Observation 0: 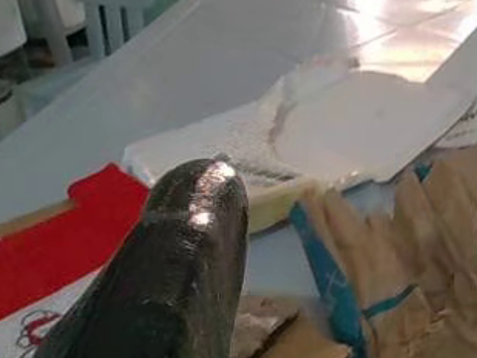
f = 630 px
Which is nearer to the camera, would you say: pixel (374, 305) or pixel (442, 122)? Pixel (374, 305).
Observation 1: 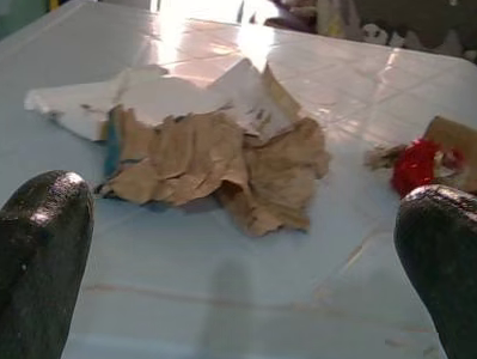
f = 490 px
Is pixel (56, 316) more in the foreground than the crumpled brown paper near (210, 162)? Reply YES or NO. YES.
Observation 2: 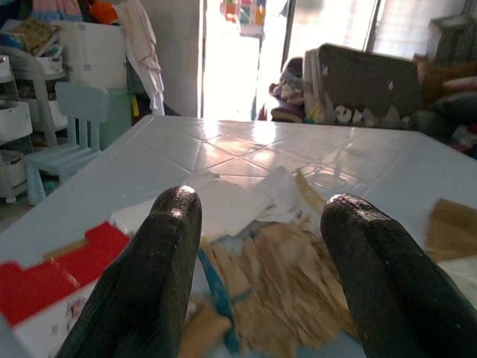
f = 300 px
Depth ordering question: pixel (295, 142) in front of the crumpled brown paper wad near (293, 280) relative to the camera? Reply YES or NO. NO.
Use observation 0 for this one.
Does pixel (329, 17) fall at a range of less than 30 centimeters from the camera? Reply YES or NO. NO.
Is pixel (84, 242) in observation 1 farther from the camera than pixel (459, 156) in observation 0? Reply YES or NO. NO.
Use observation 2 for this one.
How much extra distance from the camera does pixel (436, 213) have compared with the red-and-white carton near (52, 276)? About 11.2 centimeters.
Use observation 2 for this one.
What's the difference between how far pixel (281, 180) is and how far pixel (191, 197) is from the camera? About 27.0 centimeters.
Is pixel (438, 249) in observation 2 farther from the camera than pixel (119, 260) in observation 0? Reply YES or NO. YES.
